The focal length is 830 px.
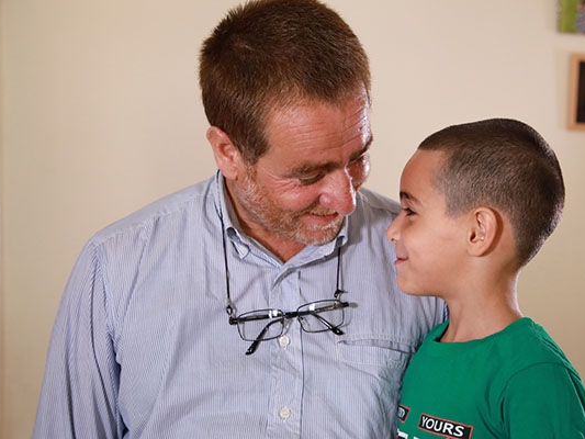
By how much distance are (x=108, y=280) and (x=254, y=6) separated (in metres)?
0.56

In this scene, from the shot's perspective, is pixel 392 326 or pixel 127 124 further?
pixel 127 124

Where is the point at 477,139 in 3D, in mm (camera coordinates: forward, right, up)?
(1450, 328, 141)

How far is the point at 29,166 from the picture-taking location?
2486mm

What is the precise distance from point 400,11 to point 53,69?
3.62ft

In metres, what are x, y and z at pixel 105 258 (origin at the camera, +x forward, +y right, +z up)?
(1.50, -0.33, -0.07)

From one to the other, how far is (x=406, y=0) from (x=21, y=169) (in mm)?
1318

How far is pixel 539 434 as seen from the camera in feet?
3.98

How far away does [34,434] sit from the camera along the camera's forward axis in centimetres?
152

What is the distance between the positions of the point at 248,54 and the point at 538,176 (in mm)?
551

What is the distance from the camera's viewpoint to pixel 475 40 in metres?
2.76

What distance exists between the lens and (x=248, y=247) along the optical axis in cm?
151

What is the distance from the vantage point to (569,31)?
9.11ft

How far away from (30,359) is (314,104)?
1.54 m

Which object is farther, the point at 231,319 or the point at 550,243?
the point at 550,243

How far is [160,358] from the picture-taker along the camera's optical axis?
1.46 m

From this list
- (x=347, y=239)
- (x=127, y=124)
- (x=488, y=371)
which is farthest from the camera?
(x=127, y=124)

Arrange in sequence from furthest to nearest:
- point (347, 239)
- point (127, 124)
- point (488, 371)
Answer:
point (127, 124) → point (347, 239) → point (488, 371)

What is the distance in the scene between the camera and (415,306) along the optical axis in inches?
62.7

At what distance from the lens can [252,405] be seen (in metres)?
1.42

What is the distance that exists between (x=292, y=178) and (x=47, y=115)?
1.28 metres

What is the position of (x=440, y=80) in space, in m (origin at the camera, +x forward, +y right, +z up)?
(2.73, 0.49, 0.46)

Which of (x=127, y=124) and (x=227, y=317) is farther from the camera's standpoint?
(x=127, y=124)
